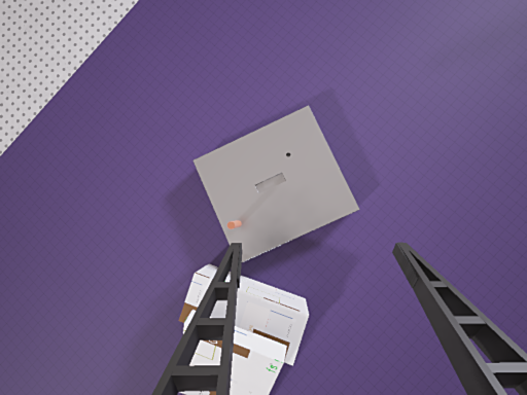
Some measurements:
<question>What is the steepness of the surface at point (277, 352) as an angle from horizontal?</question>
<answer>59 degrees</answer>
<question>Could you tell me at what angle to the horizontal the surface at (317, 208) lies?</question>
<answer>0 degrees</answer>
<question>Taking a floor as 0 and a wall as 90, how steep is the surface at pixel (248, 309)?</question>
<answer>0 degrees</answer>
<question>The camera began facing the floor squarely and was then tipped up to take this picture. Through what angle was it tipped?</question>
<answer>6 degrees</answer>
